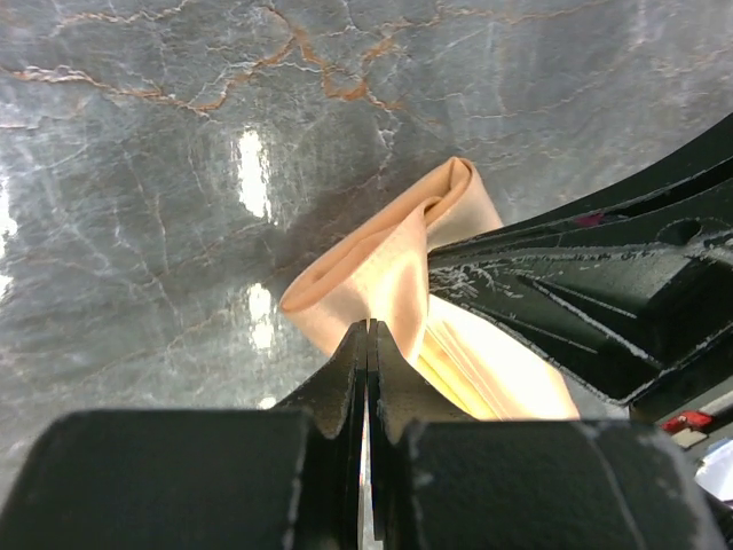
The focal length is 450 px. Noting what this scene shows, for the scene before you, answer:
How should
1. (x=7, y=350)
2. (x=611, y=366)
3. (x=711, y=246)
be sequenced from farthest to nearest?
(x=611, y=366), (x=7, y=350), (x=711, y=246)

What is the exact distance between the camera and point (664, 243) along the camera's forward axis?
0.115 metres

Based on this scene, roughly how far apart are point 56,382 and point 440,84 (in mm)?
166

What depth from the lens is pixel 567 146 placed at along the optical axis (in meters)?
0.214

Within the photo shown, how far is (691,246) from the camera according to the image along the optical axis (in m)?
0.110

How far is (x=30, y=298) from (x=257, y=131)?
0.271 ft

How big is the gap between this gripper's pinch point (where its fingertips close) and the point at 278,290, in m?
0.040

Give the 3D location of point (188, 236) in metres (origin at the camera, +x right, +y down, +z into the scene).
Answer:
(-0.059, -0.013, 0.143)

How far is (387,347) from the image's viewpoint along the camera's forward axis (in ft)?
0.396

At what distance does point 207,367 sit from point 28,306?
5.9cm

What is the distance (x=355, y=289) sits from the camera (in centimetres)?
14.9

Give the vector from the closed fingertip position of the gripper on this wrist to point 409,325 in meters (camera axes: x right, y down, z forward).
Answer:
(0.014, -0.001, 0.008)

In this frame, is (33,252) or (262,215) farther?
(262,215)

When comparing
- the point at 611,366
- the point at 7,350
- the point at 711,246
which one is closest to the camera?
the point at 711,246

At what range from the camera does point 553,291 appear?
0.469ft

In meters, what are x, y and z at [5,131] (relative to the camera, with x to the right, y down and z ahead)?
(-0.092, -0.037, 0.112)

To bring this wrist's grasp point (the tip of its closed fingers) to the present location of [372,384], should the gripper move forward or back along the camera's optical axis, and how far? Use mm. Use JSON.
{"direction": "back", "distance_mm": 53}

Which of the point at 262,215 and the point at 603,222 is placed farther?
the point at 262,215

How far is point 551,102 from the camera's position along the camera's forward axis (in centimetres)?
19.8

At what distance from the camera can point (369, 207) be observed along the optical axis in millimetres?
173

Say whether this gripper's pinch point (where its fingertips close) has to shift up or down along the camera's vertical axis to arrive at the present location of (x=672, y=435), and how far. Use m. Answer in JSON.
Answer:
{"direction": "down", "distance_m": 0.030}

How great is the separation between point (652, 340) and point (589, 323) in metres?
0.019

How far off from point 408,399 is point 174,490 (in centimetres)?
6.0

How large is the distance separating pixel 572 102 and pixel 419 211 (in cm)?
10.5

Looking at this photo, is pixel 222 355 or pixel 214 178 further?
pixel 222 355

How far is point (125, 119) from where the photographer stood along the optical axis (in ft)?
0.404

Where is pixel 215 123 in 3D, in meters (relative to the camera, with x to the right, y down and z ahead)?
(-0.047, -0.046, 0.135)
